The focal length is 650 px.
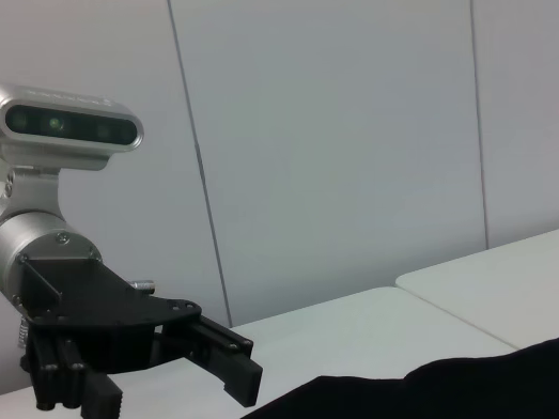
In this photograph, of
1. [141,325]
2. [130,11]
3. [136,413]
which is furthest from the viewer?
[130,11]

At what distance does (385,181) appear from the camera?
88.6 cm

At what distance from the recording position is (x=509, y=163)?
36.86 inches

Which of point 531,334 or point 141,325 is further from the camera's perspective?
point 531,334

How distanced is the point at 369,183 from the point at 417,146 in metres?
0.083

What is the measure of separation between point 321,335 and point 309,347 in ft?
0.101

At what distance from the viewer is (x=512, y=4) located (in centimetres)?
87.9

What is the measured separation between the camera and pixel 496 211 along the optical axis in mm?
949

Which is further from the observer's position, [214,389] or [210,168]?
[210,168]

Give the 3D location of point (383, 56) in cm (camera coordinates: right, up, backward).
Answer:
(13.4, 19.8, -84.3)

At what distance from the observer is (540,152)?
947mm

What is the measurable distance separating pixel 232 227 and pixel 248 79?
187 millimetres

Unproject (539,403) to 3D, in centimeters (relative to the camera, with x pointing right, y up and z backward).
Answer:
(21.1, -15.8, -52.8)

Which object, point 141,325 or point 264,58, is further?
point 264,58

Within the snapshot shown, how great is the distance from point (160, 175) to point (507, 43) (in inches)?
19.62

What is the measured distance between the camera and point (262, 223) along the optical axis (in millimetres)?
846

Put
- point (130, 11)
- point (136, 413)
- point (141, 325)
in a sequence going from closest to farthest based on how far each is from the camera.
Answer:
point (141, 325), point (136, 413), point (130, 11)

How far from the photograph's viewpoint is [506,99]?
2.988 feet

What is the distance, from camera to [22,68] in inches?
28.42

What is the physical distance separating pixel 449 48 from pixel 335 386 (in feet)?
1.623

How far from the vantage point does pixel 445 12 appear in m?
0.854

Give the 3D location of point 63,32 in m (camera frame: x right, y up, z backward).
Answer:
(-0.239, 0.196, -0.726)

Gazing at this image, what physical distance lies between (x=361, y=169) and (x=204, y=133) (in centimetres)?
21.9
